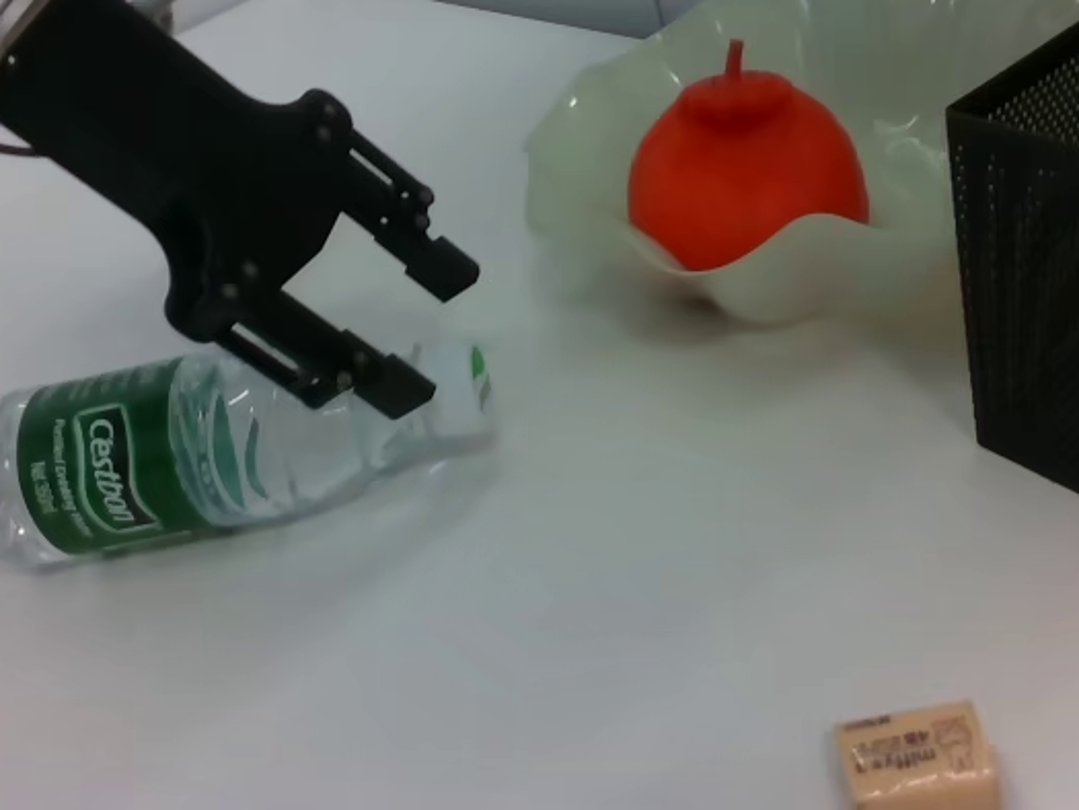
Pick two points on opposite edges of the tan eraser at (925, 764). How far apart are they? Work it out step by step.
Actual span: about 3.2 cm
Edge pixels: (843, 779), (993, 753)
Span in pixels = sqrt((993 - 843)^2 + (779 - 753)^2) = 152 px
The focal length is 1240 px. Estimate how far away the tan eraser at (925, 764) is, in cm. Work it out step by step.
Depth = focal length * actual span / span in pixels = 1240 * 3.2 / 152 = 26.1 cm
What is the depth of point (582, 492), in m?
0.40
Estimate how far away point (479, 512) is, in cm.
40.3
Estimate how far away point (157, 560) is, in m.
0.43
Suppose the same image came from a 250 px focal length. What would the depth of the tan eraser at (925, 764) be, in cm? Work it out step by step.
Depth = focal length * actual span / span in pixels = 250 * 3.2 / 152 = 5.3 cm
